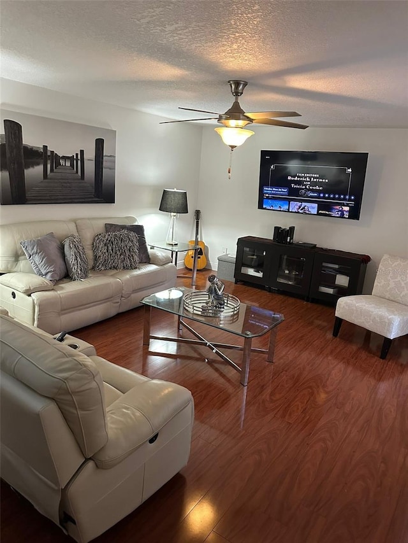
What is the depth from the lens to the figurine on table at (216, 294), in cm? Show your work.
Edge pixels: (215, 275), (214, 309)
Physical span across the line of sight ≈ 29.7 cm
Span in the image = √((215 − 214)² + (309 − 275)²) = 34 px
Focal length ≈ 390 px
Depth = focal length × physical span ÷ span in the image = 390 × 29.7 ÷ 34 = 340.7 cm
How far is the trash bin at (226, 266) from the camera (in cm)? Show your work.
Edge pixels: (227, 254), (225, 281)
Physical span across the line of sight ≈ 41.2 cm
Span in the image = √((227 − 225)² + (281 − 254)²) = 27 px
Depth = focal length × physical span ÷ span in the image = 390 × 41.2 ÷ 27 = 595.1 cm
